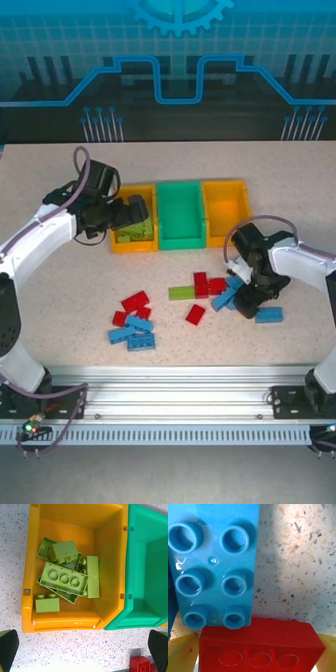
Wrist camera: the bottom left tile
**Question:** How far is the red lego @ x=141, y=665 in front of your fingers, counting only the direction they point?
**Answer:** about 10.1 centimetres

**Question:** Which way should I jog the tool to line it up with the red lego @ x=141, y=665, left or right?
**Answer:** right

